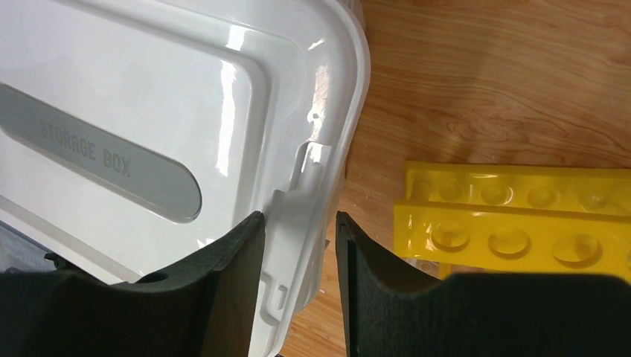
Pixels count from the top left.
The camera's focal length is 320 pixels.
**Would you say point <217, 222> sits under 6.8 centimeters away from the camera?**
No.

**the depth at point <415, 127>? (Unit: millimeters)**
The depth is 270 millimeters.

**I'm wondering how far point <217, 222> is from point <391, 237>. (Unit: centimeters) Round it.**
It's about 20 centimeters.

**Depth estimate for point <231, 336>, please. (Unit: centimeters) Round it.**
That's 9 centimeters.

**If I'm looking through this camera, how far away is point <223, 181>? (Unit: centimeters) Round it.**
15 centimeters.

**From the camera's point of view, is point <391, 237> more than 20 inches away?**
No.

